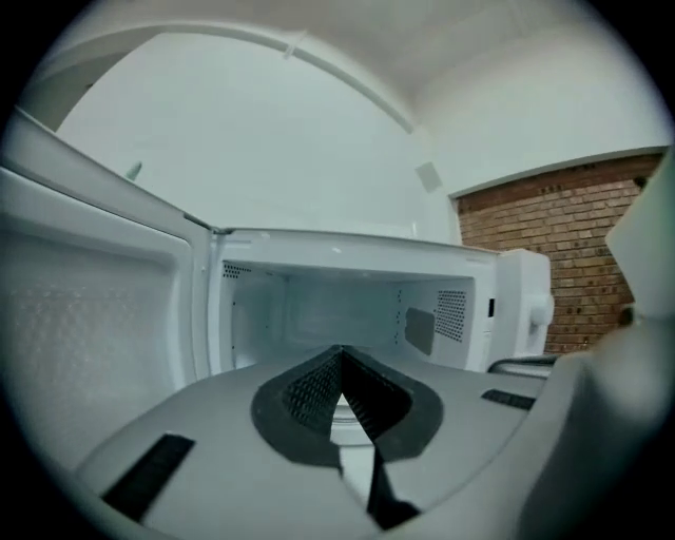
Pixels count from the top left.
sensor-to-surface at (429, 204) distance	1181 mm
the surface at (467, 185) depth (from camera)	953 mm
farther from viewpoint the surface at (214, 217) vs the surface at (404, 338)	the surface at (214, 217)
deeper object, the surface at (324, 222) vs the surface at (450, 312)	the surface at (324, 222)
